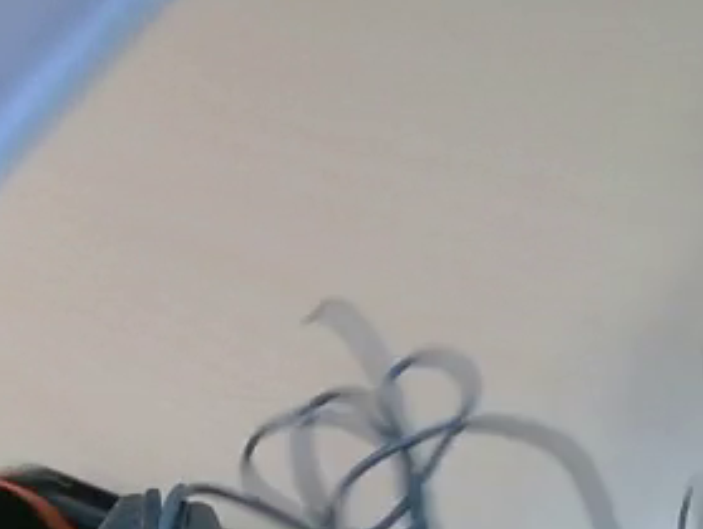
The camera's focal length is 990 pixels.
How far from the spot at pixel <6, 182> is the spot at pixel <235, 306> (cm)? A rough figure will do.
18

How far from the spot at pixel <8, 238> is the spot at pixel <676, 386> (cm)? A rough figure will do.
34

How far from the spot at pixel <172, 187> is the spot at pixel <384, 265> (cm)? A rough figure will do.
13

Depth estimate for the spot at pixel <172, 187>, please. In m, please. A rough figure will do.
0.53

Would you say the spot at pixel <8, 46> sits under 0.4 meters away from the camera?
No

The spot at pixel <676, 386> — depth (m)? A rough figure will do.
0.40

